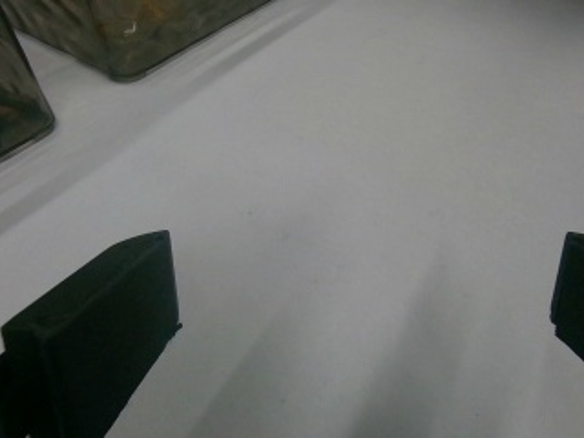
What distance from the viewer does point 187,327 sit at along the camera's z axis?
13.0 centimetres

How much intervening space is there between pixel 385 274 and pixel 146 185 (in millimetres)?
102

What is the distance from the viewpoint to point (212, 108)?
0.20m

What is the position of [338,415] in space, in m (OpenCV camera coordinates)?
(0.014, 0.058, 0.115)

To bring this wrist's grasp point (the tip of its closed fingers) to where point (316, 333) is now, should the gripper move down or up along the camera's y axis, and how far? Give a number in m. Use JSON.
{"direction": "down", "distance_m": 0.031}

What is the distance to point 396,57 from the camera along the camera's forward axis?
24.0cm

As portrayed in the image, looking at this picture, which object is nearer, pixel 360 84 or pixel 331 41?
pixel 360 84

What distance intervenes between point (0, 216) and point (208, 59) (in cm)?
12.8

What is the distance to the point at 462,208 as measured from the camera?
0.547 feet

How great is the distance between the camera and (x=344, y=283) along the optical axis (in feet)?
0.46

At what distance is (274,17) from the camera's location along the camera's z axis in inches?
10.20

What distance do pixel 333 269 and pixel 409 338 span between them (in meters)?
0.04

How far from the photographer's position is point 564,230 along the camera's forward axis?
16.2 centimetres

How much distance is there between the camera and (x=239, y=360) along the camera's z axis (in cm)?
12.4

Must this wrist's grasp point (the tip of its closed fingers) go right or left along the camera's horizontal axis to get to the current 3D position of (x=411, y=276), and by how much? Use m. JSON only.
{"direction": "right", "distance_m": 0.025}

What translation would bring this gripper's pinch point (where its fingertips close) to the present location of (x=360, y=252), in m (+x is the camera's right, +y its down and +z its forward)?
(0.006, 0.007, 0.039)

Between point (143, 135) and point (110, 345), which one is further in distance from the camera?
point (143, 135)

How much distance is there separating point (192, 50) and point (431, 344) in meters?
0.20

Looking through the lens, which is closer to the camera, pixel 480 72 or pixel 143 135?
pixel 143 135

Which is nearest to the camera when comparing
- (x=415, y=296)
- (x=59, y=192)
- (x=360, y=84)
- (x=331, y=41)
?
(x=415, y=296)

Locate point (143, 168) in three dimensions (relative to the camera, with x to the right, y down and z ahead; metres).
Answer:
(-0.062, -0.021, 0.171)

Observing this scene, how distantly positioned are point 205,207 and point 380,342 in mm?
84

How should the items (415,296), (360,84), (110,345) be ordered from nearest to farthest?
(110,345)
(415,296)
(360,84)

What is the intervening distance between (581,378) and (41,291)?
0.18 m

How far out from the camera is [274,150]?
0.598 feet

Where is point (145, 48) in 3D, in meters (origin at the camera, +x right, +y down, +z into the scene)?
(-0.073, -0.085, 0.203)

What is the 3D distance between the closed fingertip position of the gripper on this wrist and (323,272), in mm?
36
